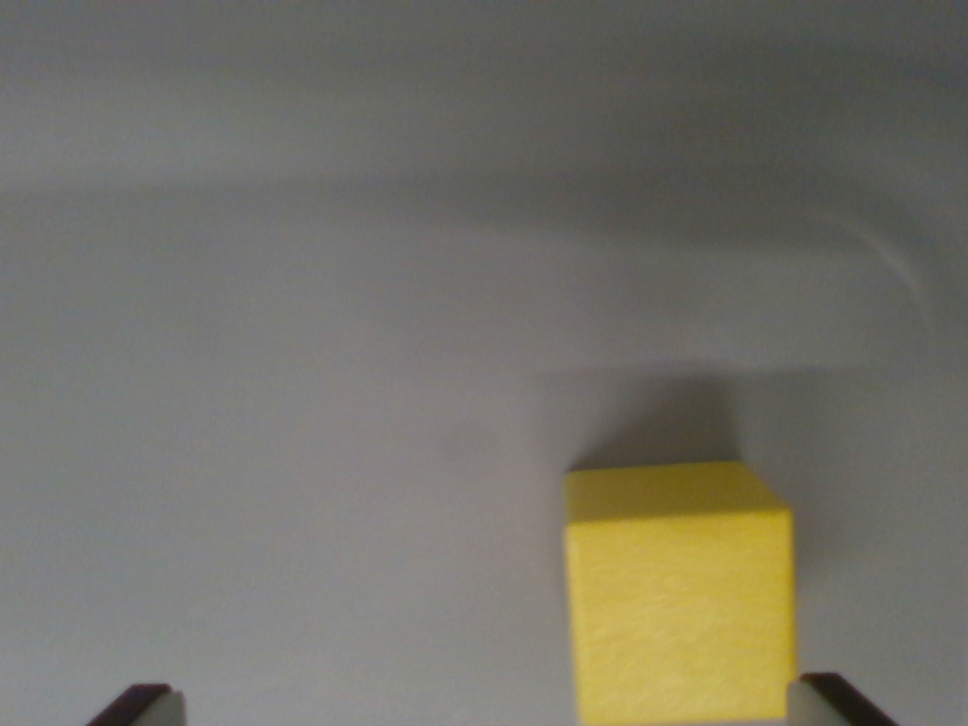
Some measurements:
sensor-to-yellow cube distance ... 18 cm
